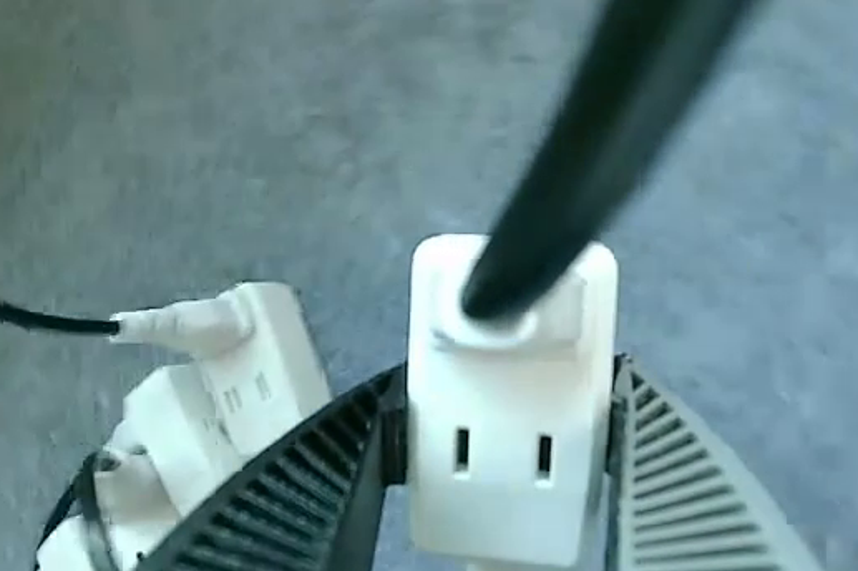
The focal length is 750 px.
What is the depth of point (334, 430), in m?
0.113
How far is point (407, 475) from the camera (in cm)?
12.5
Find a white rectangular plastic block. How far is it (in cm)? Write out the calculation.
Position in the image: (508, 402)
Opposite edges: (411, 411), (606, 422)
Size in pixels = √((606 - 411)² + (422 - 411)²) = 195 px
Physical size ≈ 3.1 cm
Distance = focal length × physical size / size in pixels = 750 × 3.1 / 195 = 11.9 cm
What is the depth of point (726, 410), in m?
0.184
